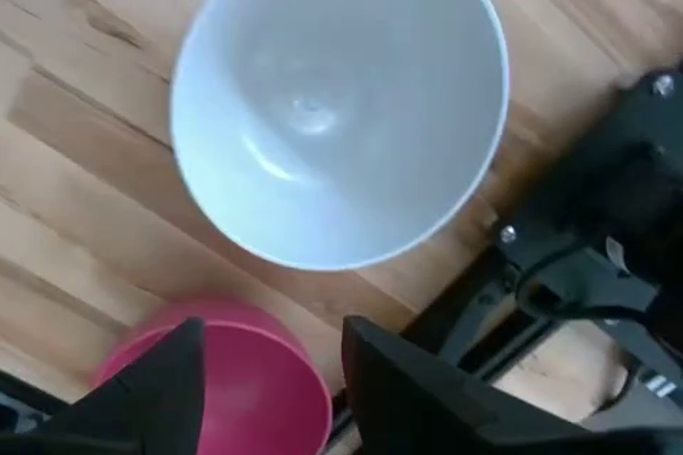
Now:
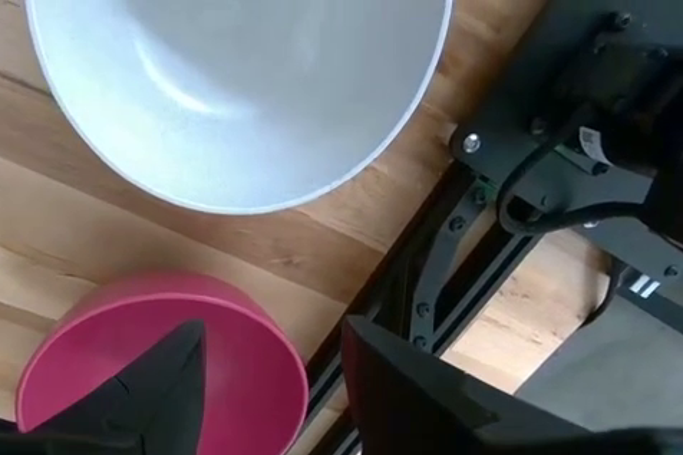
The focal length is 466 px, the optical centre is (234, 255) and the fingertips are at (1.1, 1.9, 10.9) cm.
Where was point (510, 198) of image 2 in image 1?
[534, 286]
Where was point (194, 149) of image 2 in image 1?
[272, 209]
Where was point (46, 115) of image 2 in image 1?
[157, 159]
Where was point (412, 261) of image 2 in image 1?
[441, 324]
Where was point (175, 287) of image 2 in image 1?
[233, 316]
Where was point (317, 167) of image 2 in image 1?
[373, 239]
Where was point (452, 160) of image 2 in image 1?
[489, 245]
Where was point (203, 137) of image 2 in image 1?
[280, 196]
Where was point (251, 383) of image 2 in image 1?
[281, 407]
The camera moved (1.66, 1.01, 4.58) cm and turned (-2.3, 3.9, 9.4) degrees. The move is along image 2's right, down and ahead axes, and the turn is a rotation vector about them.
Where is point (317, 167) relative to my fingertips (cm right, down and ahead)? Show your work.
Match in image 1: (373, 239)
Lens distortion: small
Without the rotation = (373, 239) rotated by (2.3, -3.9, -9.4) degrees = (334, 201)
Parallax in y = 201 - 167 = 34 px
Pixels from centre = 201 - 255 = -54 px
Depth = (focal length * move down - pixels from centre * move ahead) / parallax = (466 * 1.01 - (-54) * 4.58) / 34 = (470.66 - (-247.32)) / 34 = 717.98 / 34 = 21.1 cm
Right of the camera = (x - centre x) * depth / focal length = (317 - 234) * 21.1 / 466 = 3.8 cm
Down from the camera = (y - centre y) * depth / focal length = (167 - 255) * 21.1 / 466 = -4.0 cm
From the fingertips = (right, down, depth) - fingertips = (3.8, -4.0, 21.1) - (1.1, 1.9, 10.9) = (2.7, -5.9, 10.2) cm
Between the fingers? no
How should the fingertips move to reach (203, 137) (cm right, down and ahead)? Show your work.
Match in image 1: (280, 196)
Lens distortion: small
Without the rotation = (280, 196) rotated by (2.3, -3.9, -9.4) degrees = (237, 173)
Parallax in y = 173 - 137 = 36 px
Pixels from centre = 173 - 255 = -82 px
Depth = (focal length * move down - pixels from centre * move ahead) / parallax = (466 * 1.01 - (-82) * 4.58) / 36 = (470.66 - (-375.56)) / 36 = 846.22 / 36 = 23.5 cm
Right of the camera = (x - centre x) * depth / focal length = (203 - 234) * 23.5 / 466 = -1.6 cm
Down from the camera = (y - centre y) * depth / focal length = (137 - 255) * 23.5 / 466 = -6.0 cm
From the fingertips = (right, down, depth) - fingertips = (-1.6, -6.0, 23.5) - (1.1, 1.9, 10.9) = (-2.7, -7.9, 12.6) cm
Between the fingers? no
